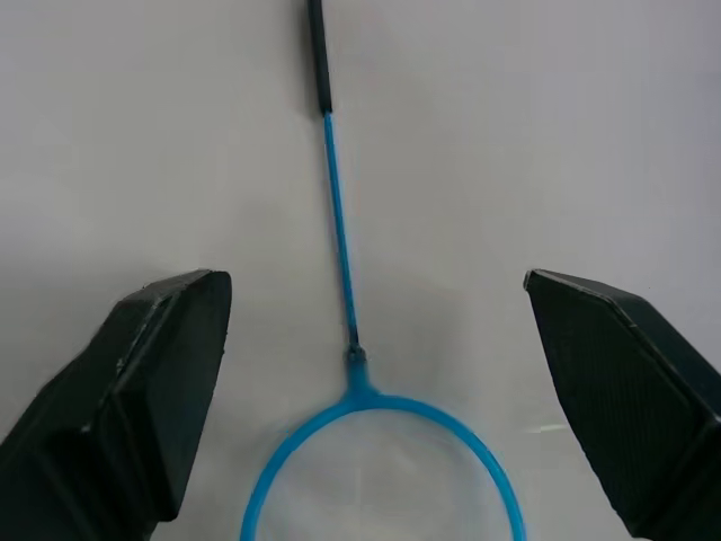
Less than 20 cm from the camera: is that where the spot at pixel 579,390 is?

Yep.

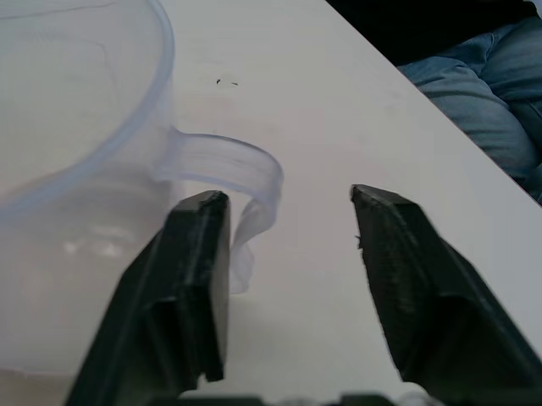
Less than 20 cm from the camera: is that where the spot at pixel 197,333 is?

Yep.

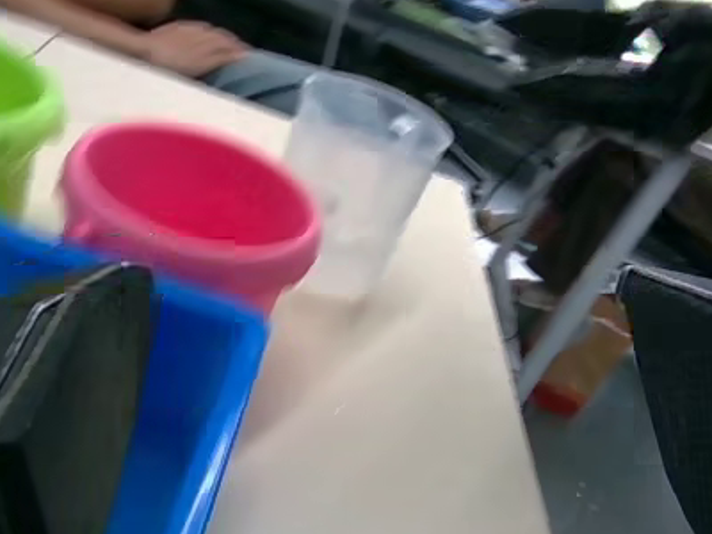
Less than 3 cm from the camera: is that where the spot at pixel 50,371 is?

Nope.

